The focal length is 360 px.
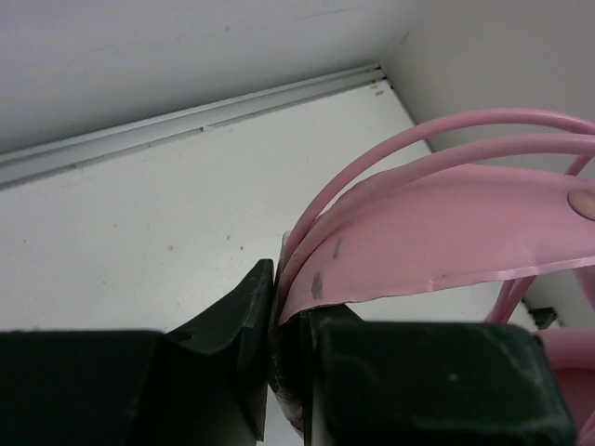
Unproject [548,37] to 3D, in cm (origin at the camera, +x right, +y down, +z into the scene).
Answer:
(45.2, -34.7, 65.5)

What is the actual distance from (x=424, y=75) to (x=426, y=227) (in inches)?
35.17

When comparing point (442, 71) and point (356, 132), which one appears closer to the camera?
point (356, 132)

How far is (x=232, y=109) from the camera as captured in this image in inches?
26.56

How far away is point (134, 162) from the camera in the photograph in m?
0.551

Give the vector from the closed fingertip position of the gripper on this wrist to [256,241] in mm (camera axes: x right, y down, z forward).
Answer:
(-66, 5, 446)

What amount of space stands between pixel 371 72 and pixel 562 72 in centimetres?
39.4

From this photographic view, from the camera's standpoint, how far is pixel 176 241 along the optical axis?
0.540 meters

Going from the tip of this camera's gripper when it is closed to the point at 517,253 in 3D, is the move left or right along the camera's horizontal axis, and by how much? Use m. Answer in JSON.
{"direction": "right", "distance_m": 0.060}

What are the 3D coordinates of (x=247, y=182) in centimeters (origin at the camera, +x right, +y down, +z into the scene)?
(-8.9, -7.8, 62.3)

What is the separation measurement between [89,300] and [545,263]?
1.685 feet

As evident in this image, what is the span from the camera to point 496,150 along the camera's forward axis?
0.327ft

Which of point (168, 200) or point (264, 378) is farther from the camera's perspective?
point (168, 200)

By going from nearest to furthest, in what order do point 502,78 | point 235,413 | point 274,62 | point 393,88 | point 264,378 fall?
point 235,413 → point 264,378 → point 274,62 → point 502,78 → point 393,88

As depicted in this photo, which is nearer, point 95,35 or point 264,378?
point 264,378

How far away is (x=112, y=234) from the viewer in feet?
1.656

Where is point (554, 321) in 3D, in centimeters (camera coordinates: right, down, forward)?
(60.7, 22.2, 85.6)

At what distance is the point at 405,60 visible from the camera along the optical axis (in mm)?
889

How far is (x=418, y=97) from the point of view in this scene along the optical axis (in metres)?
0.904

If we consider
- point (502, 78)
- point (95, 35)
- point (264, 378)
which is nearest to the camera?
point (264, 378)

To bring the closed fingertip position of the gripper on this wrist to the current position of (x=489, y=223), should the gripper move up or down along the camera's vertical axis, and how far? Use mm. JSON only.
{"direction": "up", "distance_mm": 18}

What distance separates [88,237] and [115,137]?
0.572 ft

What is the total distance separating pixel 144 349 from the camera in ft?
0.122

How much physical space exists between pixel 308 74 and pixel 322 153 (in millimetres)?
205

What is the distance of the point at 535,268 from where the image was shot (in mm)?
88

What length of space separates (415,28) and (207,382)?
3.157ft

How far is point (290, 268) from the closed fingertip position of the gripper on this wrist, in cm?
3.7
